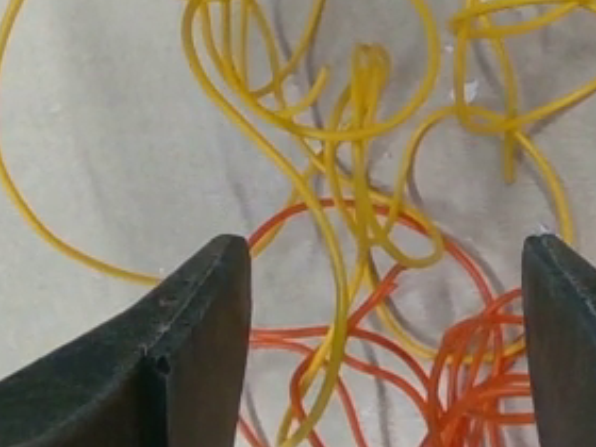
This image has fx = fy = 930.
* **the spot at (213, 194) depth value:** 237 mm
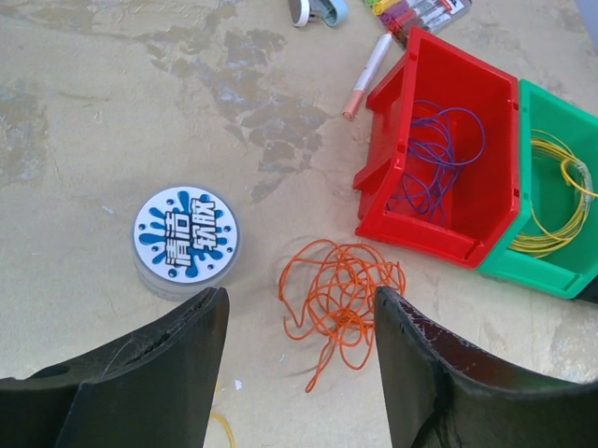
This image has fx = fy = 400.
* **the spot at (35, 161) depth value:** 289 mm
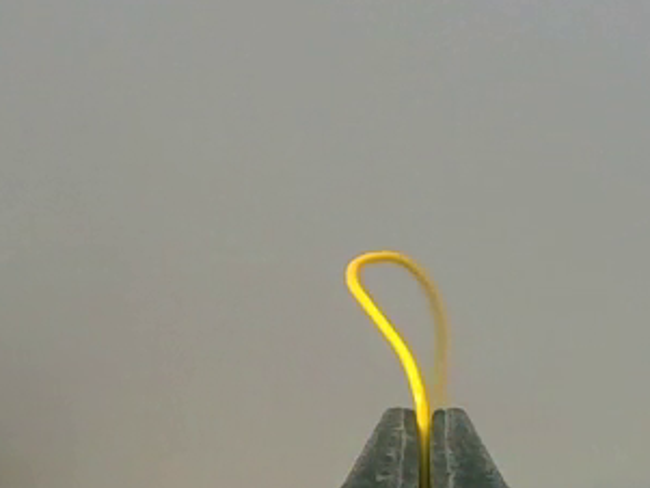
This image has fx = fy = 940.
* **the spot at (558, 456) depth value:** 754 mm
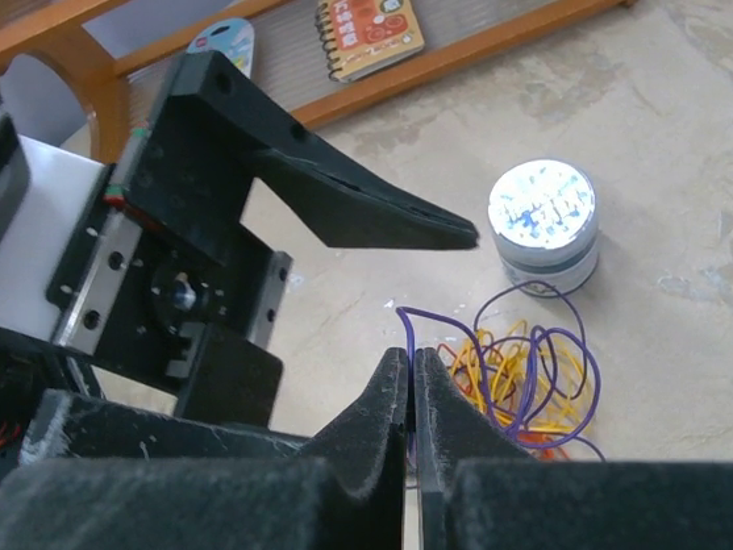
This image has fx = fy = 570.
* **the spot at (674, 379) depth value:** 326 mm
